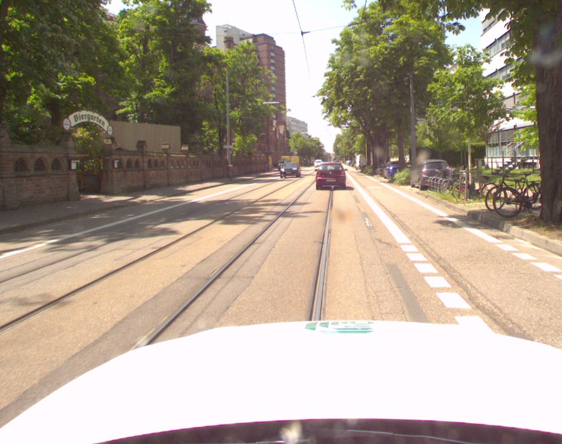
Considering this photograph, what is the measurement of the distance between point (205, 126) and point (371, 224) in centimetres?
3658

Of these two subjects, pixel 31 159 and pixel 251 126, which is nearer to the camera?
pixel 31 159

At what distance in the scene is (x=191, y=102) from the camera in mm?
38109

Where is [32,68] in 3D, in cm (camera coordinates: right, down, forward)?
(-1064, -664, 1919)

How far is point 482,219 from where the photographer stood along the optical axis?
1049 cm

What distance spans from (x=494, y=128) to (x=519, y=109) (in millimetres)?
25758

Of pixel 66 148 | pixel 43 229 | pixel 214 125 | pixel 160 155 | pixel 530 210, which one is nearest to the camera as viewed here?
pixel 530 210

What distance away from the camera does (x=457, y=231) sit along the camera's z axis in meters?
8.98

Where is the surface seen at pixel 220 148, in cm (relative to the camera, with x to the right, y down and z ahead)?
(-693, -867, 5091)

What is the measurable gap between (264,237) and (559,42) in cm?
695

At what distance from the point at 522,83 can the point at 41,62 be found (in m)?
16.2

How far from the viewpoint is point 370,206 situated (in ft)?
46.2

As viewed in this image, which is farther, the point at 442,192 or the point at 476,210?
the point at 442,192

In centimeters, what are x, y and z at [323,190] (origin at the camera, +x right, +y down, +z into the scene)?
(229, -166, 2205)

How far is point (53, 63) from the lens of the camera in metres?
16.4

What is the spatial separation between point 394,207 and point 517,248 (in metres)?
6.41

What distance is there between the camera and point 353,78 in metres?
28.1

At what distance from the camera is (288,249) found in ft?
25.3

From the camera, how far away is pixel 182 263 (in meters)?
7.17

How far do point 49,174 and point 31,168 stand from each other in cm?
91

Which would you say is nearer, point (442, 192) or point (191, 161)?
point (442, 192)

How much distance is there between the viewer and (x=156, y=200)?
838 inches

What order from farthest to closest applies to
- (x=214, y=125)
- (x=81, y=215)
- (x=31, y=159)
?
(x=214, y=125), (x=31, y=159), (x=81, y=215)
